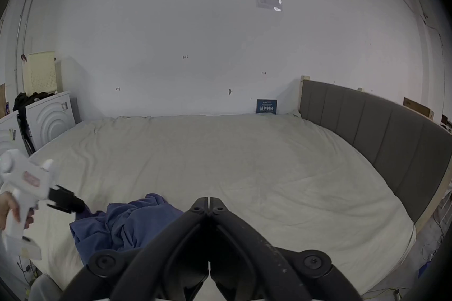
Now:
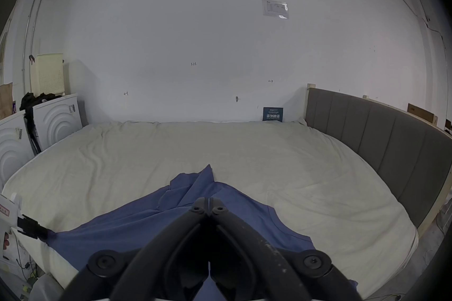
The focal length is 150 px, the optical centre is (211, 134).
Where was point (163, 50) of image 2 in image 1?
[155, 44]
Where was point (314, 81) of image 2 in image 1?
[308, 73]
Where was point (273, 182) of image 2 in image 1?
[266, 175]
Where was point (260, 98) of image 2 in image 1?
[253, 90]
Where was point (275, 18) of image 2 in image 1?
[269, 10]
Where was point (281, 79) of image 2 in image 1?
[275, 71]
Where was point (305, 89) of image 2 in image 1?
[299, 81]
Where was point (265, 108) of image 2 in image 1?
[258, 100]
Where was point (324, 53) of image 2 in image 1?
[318, 45]
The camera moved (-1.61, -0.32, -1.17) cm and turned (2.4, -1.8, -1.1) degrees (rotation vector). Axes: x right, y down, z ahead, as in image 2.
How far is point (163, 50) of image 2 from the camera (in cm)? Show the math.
Same point in image 1: (155, 44)
Lens distortion: too large to triangulate
Depth by eye ≈ 104.6 cm
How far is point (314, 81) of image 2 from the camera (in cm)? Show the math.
Same point in image 1: (308, 73)
Lens distortion: too large to triangulate
Depth by eye ≈ 104.1 cm
